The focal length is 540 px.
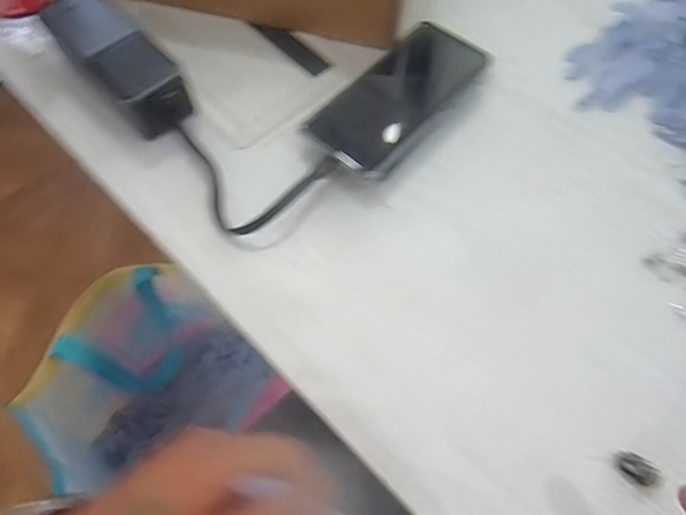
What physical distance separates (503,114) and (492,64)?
0.060 m

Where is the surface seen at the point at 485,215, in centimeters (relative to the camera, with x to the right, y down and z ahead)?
(10.9, -3.2, 40.1)

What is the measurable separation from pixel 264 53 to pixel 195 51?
0.186 feet

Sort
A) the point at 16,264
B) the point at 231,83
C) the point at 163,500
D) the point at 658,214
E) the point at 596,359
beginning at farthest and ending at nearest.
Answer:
the point at 16,264 > the point at 231,83 > the point at 658,214 > the point at 596,359 > the point at 163,500

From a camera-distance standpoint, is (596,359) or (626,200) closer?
(596,359)

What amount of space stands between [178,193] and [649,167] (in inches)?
14.78

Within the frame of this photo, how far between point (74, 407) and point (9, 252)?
52.4 centimetres

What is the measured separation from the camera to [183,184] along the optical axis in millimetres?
421

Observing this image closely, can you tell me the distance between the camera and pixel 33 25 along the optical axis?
1.475ft

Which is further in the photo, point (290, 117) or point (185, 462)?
point (290, 117)

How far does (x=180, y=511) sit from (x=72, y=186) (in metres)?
1.134

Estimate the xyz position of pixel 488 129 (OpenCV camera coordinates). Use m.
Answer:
(0.120, -0.104, 0.427)

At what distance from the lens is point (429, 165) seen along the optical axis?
411 millimetres

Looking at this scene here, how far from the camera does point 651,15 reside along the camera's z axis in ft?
1.527

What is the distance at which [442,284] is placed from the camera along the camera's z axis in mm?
382

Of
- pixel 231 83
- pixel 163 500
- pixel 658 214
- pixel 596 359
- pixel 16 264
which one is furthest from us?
pixel 16 264

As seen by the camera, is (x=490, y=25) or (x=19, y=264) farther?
(x=19, y=264)

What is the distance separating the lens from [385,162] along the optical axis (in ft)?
1.345

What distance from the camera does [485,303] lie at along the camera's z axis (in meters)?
0.375

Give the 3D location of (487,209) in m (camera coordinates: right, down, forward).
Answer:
(0.111, -0.036, 0.403)

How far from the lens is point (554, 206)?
15.96 inches

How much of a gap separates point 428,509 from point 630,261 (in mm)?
227

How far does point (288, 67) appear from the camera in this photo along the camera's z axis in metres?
0.472
